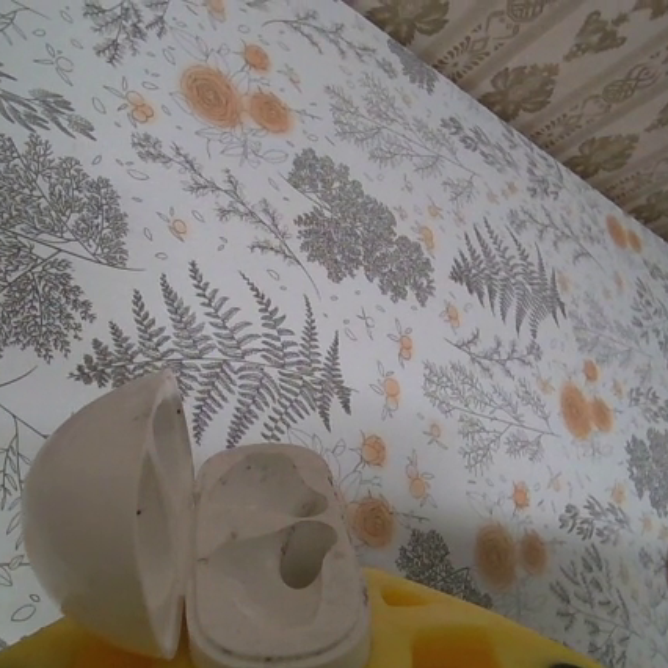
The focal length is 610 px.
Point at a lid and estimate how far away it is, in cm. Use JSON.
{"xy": [107, 501], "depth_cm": 6.1}
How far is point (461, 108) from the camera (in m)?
0.519
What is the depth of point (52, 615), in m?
0.226
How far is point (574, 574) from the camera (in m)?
0.430
